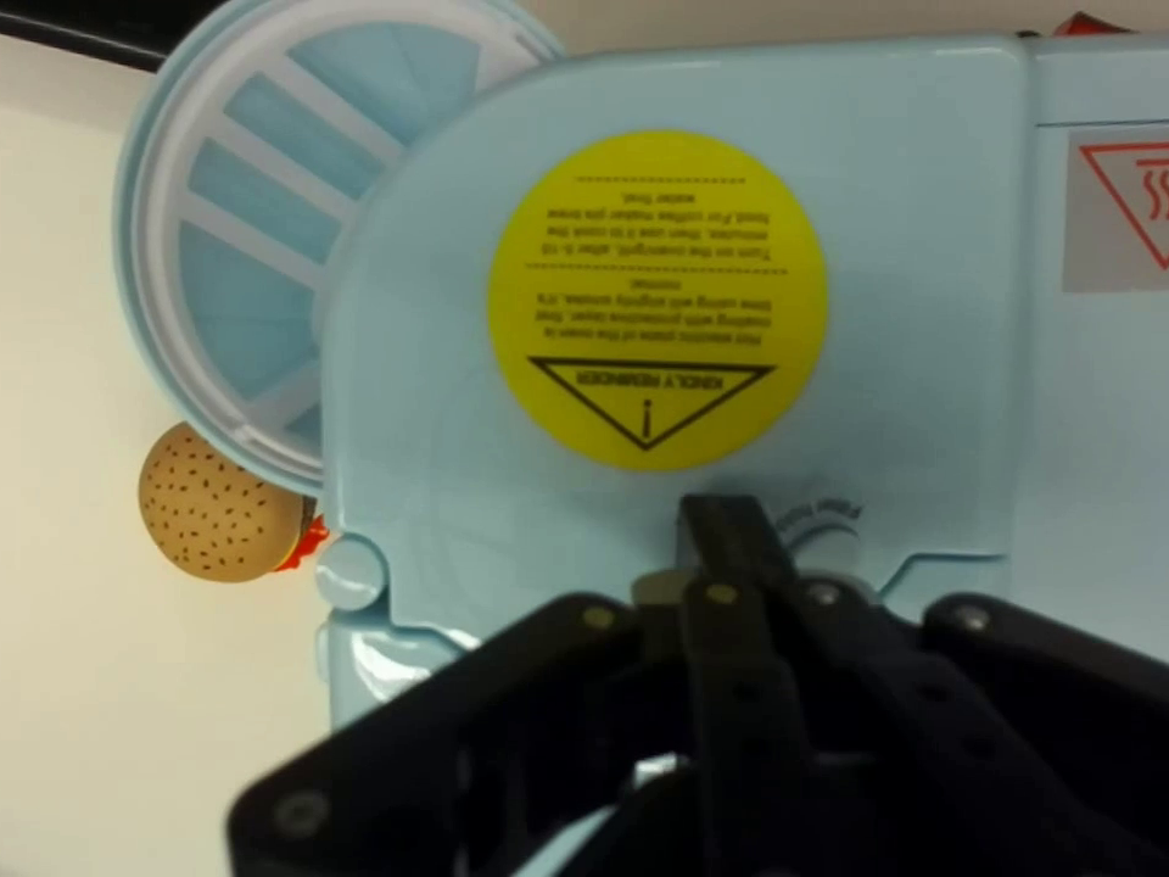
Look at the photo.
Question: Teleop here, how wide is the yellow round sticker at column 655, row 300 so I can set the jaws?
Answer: ~65 mm

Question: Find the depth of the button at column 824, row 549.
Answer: ~173 mm

